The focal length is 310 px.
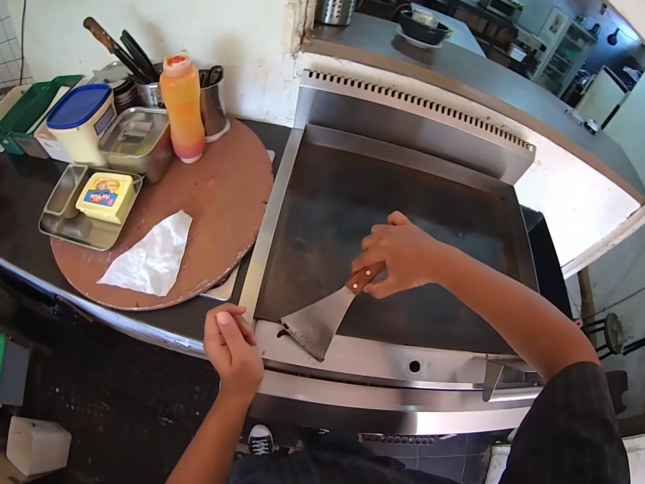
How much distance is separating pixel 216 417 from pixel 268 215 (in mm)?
351

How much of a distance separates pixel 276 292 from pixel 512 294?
35.5 cm

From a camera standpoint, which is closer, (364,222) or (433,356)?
(433,356)

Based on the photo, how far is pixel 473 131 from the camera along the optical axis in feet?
2.04

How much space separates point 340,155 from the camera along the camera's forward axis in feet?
2.19

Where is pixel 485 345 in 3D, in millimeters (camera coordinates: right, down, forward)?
(315, 197, 508)

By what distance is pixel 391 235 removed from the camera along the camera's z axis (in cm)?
42.2

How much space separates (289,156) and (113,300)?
465mm

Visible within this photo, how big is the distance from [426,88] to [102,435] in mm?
1825

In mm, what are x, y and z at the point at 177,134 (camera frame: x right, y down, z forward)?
(-312, -233, 585)

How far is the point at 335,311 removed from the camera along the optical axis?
1.524 ft

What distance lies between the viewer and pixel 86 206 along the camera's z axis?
51.6cm

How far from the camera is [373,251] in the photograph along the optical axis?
1.415 ft

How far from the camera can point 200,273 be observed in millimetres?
567

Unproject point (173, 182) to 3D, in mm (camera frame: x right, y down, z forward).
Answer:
(-348, -139, 651)

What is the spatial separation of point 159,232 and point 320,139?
1.319ft

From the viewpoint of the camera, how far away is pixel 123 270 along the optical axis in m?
0.52

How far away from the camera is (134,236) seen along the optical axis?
22.39 inches

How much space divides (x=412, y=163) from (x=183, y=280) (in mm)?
561
